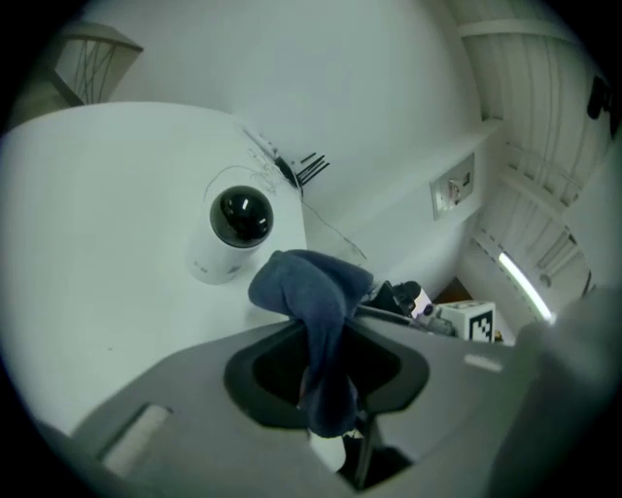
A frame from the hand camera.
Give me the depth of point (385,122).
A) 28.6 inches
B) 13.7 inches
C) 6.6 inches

A)

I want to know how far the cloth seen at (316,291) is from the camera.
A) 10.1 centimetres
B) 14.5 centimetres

A)

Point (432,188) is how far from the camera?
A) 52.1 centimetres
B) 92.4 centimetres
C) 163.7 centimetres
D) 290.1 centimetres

B)

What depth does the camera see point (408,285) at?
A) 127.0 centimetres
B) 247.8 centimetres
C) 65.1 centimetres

A)

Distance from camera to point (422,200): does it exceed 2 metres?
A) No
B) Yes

A)

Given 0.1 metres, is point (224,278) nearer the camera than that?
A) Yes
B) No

B)

